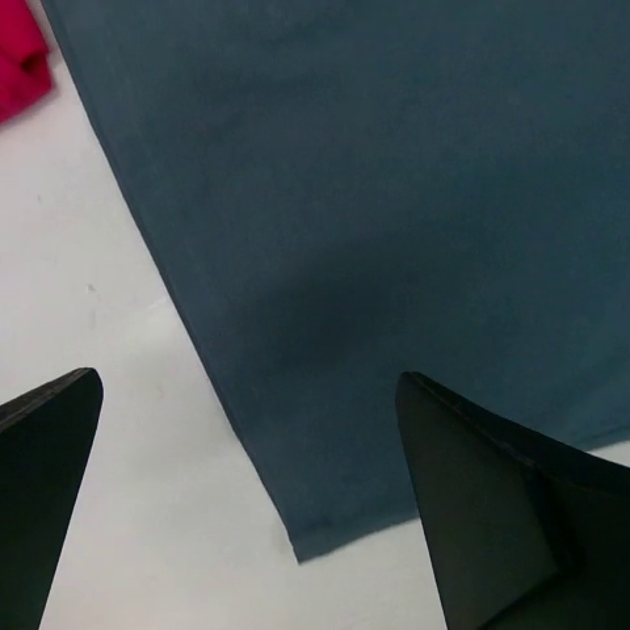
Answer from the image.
Query: If the fabric seen at [378, 189] stays put, must the gripper move to the right to align with it? (yes/no)
Result: Yes.
Query: gripper goes 0.05 m forward, fingertips past the fabric seen at [378, 189]? (yes/no)
Result: No.
